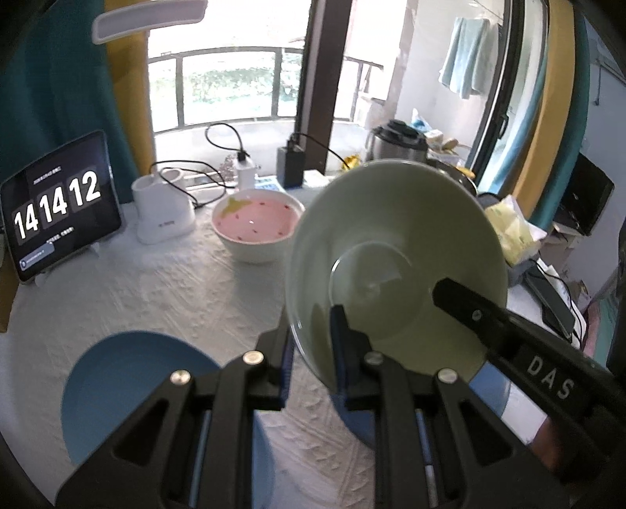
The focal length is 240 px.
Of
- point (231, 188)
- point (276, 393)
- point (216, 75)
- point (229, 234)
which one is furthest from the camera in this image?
point (216, 75)

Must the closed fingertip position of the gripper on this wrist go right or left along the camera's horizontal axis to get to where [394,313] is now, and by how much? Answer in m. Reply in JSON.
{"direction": "right", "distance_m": 0.055}

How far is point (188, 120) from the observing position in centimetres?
148.0

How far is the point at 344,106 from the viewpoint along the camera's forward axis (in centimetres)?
192.1

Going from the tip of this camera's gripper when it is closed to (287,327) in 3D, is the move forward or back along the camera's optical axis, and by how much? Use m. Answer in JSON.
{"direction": "back", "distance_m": 0.034}

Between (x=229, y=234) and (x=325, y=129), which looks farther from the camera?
(x=325, y=129)

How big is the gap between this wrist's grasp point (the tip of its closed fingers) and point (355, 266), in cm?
4.4

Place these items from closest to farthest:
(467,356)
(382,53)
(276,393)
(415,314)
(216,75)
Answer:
(276,393), (467,356), (415,314), (216,75), (382,53)

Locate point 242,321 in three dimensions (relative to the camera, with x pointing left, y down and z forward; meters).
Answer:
(0.074, 0.073, 0.243)

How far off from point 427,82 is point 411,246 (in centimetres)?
252.6

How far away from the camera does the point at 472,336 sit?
107 millimetres

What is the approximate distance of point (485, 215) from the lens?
105 mm

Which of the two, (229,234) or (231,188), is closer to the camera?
(229,234)

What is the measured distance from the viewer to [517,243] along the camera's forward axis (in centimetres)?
30.5

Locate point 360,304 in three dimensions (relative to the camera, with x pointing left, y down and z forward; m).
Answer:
(-0.031, 0.032, 0.147)

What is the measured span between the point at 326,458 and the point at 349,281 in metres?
0.159

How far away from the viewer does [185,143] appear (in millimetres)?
1483

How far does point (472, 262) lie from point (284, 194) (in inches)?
10.31

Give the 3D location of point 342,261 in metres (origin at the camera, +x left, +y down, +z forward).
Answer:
(-0.020, 0.006, 0.150)

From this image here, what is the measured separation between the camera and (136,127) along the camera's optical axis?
0.266 meters

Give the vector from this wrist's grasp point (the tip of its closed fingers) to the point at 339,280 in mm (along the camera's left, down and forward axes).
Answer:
(-18, -18, 18)

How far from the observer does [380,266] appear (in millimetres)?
153

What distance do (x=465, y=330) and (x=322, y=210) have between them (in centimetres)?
10.8

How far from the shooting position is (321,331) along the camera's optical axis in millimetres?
118

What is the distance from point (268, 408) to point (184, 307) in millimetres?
218

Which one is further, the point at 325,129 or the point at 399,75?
the point at 399,75
